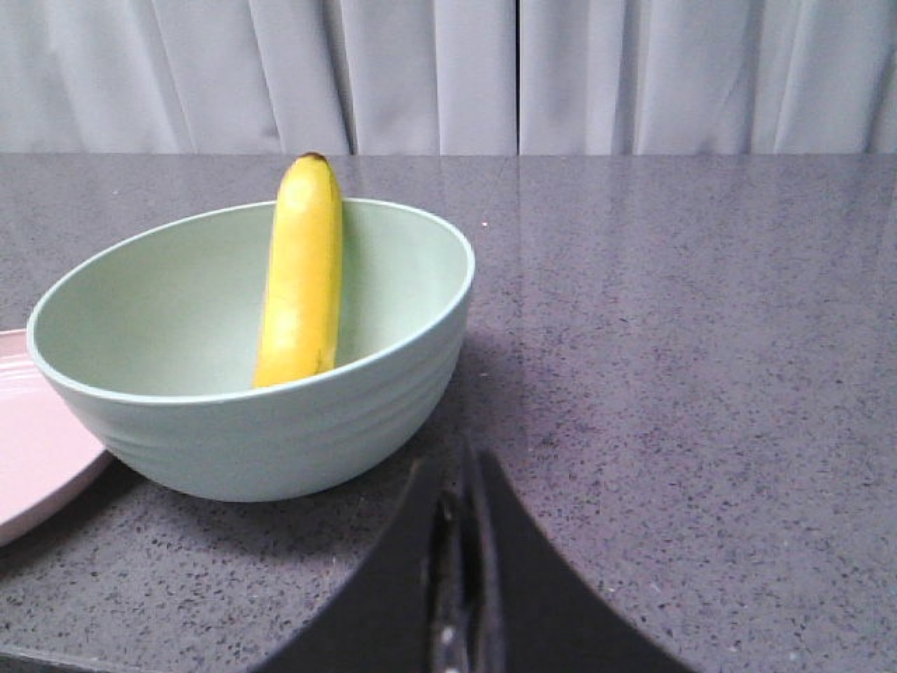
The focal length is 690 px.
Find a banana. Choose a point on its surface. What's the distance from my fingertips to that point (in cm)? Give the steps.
Where the fingertips would meet: at (461, 509), depth: about 11.7 cm
Banana: at (302, 274), depth: about 35.5 cm
Ahead = object depth - fingertip depth = 35.5 - 11.7 = 23.8 cm
Right of the fingertips: about -7.6 cm
Down from the fingertips: about -5.6 cm
Distance = sqrt(ahead^2 + right^2 + down^2) = sqrt(23.8^2 + (-7.6)^2 + (-5.6)^2) = 25.6 cm
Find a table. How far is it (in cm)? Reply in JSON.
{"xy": [701, 310], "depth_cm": 46.1}
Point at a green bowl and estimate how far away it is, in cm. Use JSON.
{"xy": [254, 422], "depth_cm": 24.9}
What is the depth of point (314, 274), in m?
0.357
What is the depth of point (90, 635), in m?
0.276
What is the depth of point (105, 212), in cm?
69.8
